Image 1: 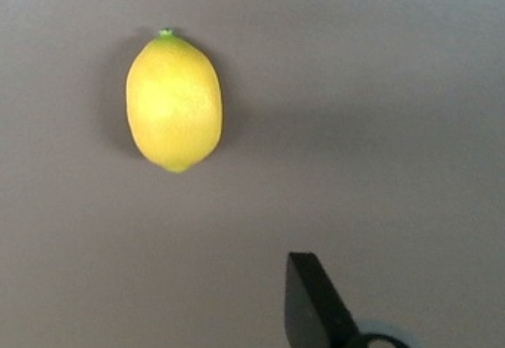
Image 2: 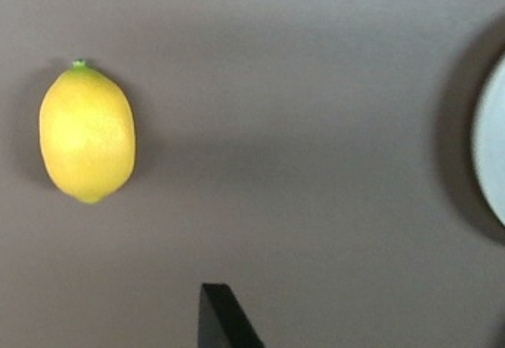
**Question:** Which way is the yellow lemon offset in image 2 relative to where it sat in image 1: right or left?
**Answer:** left

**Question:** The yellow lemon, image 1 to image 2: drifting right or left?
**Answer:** left

